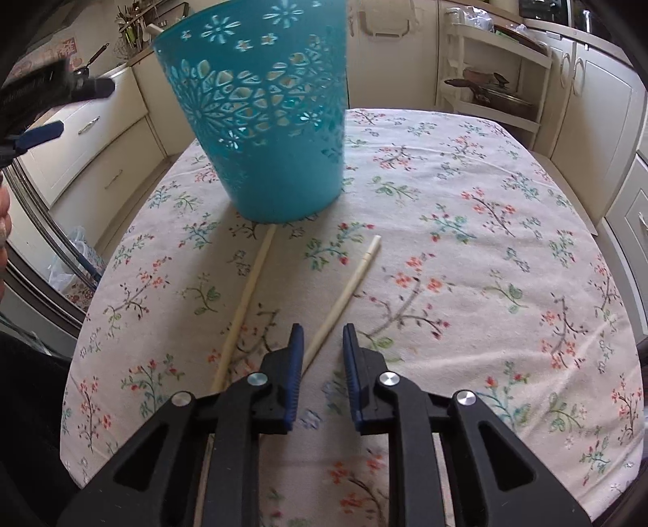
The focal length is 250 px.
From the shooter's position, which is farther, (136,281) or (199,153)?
(199,153)

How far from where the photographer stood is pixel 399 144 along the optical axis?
241mm

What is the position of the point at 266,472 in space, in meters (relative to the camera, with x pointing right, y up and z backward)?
(-0.028, -0.098, -0.089)

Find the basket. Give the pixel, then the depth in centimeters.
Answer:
[263, 122], 11.4 centimeters

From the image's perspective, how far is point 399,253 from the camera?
0.520 ft

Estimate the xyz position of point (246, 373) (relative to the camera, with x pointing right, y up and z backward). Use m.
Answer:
(-0.042, -0.055, -0.121)

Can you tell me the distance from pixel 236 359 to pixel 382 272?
0.332 feet

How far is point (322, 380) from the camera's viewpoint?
0.117 meters

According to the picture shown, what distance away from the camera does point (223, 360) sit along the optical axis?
12.6cm

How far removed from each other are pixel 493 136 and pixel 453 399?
34.9cm

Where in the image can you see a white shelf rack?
(494,73)

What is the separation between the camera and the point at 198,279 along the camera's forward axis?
164 millimetres

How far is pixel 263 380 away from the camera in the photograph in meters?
0.076

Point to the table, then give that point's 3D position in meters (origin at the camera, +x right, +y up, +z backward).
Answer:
[486,243], at (0.118, 0.020, -0.154)

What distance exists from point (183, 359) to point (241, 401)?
0.088 meters

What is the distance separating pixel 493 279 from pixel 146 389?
23.6cm

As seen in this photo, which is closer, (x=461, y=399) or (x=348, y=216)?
(x=461, y=399)

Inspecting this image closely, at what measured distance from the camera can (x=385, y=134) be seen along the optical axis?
0.257m

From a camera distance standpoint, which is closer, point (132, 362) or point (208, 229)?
point (132, 362)

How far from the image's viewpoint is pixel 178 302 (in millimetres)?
154
